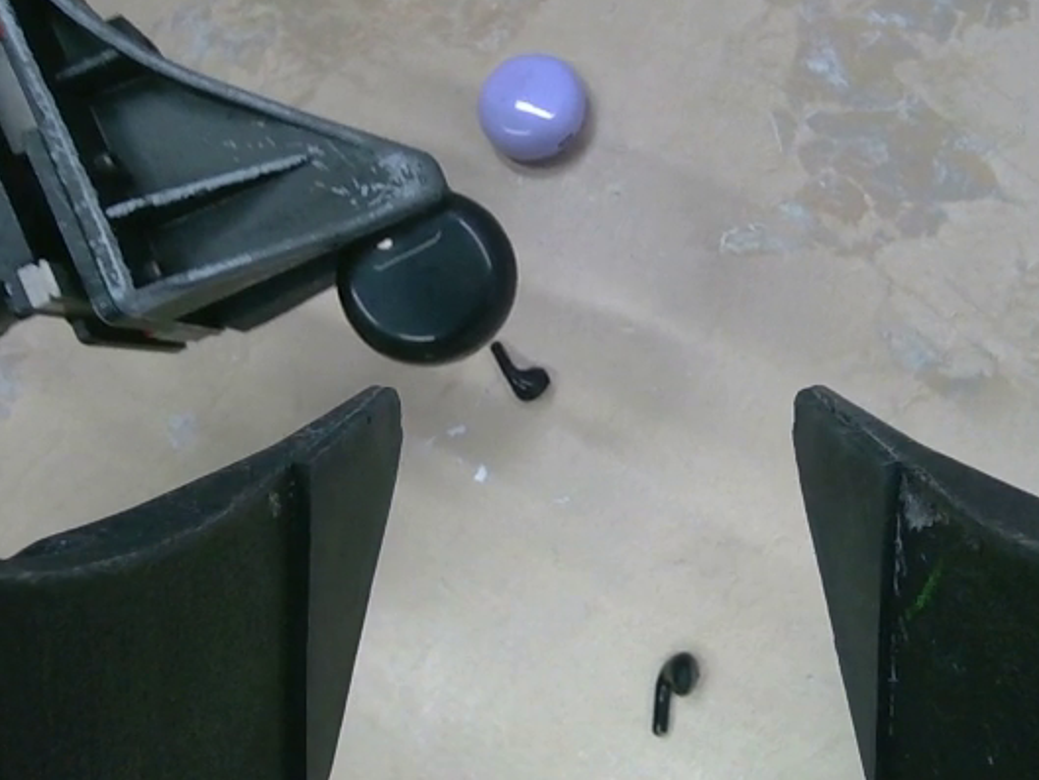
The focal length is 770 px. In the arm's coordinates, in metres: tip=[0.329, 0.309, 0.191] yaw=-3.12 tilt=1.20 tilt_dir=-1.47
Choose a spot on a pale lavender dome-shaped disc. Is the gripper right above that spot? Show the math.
Pale lavender dome-shaped disc: at (535, 105)
Spot straight below the gripper: (684, 483)
Gap right in the picture ≈ -0.058 m
Gap up in the picture ≈ 0.164 m
Picture right, in the arm's axes = (cos(yaw), sin(yaw)) = (cos(-3.12), sin(-3.12)) = (-1.000, -0.022)
Picture up, in the arm's axes = (-sin(yaw), cos(yaw)) = (0.022, -1.000)
Move = gap right × picture right + gap up × picture up = -0.058 × (-1.000, -0.022) + 0.164 × (0.022, -1.000) = (0.062, -0.163) m
New position = tip + move = (0.329, 0.309) + (0.062, -0.163) = (0.391, 0.146) m
Distance to move = √(0.062² + (-0.163)²) = 0.174 m
Lined up (within 0.02 m)? 0.174 ≥ 0.02, so no
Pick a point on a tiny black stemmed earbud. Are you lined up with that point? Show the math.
Tiny black stemmed earbud: at (678, 676)
Spot straight below the gripper: (684, 483)
Gap right in the picture ≈ -0.005 m
Gap up in the picture ≈ -0.072 m
Picture right, in the arm's axes = (cos(yaw), sin(yaw)) = (cos(-3.12), sin(-3.12)) = (-1.000, -0.022)
Picture up, in the arm's axes = (-sin(yaw), cos(yaw)) = (0.022, -1.000)
Move = gap right × picture right + gap up × picture up = -0.005 × (-1.000, -0.022) + (-0.072) × (0.022, -1.000) = (0.003, 0.072) m
New position = tip + move = (0.329, 0.309) + (0.003, 0.072) = (0.332, 0.381) m
Distance to move = √(0.003² + 0.072²) = 0.072 m
Lined up (within 0.02 m)? 0.072 ≥ 0.02, so no
